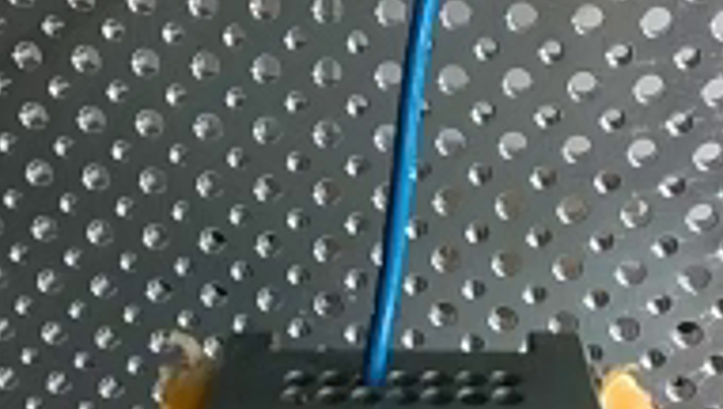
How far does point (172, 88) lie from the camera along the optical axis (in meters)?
0.374

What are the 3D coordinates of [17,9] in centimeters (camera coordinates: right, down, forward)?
(-11.1, -6.3, 37.4)

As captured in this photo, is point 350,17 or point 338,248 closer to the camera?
point 350,17

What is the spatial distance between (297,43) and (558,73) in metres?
0.083

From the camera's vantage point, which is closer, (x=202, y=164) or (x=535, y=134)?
(x=535, y=134)

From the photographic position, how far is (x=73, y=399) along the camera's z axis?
41.8cm

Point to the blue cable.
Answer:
(414,153)

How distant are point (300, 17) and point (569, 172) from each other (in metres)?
0.097

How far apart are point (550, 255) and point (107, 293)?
0.157 m

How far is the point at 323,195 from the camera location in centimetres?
38.0

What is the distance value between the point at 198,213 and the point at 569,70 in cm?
13.2

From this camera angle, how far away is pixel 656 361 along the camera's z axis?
0.378 m

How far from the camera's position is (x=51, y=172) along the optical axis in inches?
15.40

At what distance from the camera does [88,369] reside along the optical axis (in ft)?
1.356

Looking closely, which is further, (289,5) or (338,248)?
(338,248)

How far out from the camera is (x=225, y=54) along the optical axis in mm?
367

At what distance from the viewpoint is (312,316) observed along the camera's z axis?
39.1 cm

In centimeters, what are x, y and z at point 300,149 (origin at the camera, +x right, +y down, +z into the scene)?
(-2.0, -1.8, 37.2)
